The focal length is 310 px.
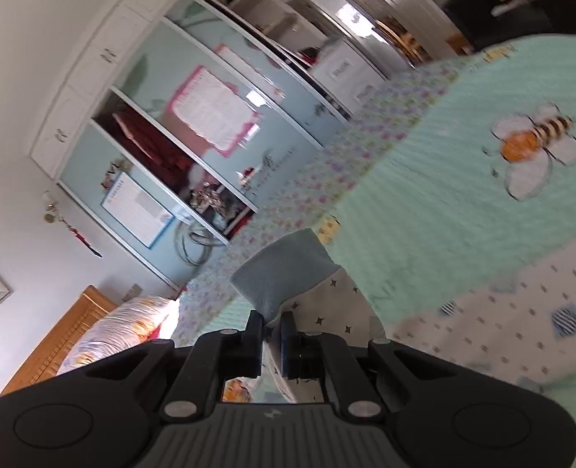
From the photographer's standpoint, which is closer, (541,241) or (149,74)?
(541,241)

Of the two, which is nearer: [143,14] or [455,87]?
[455,87]

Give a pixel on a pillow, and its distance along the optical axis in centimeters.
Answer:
(118, 335), 129.7 centimeters

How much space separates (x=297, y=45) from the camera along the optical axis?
2.21 metres

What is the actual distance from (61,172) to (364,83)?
8.911ft

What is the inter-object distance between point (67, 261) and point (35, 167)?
45.45 inches

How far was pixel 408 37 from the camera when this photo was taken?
358.5 centimetres

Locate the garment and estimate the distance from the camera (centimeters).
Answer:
[525, 319], 18.1 centimeters

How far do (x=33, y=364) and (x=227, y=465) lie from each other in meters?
1.84

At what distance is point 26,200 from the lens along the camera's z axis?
75.91 inches

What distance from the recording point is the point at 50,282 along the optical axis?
1.71 m

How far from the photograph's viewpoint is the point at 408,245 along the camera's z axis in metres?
0.39

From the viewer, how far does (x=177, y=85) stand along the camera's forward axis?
81.24 inches

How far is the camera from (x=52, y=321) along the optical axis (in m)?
1.54

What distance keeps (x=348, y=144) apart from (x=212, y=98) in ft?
4.81

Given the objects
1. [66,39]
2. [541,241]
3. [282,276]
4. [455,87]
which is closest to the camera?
[282,276]

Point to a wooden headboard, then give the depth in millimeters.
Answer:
(64, 340), 1397 millimeters

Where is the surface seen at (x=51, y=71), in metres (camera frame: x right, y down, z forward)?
(-1.972, -1.410, 1.807)

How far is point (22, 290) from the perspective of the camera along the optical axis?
58.42 inches

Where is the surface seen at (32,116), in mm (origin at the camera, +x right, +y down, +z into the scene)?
(-2287, -1101, 1974)
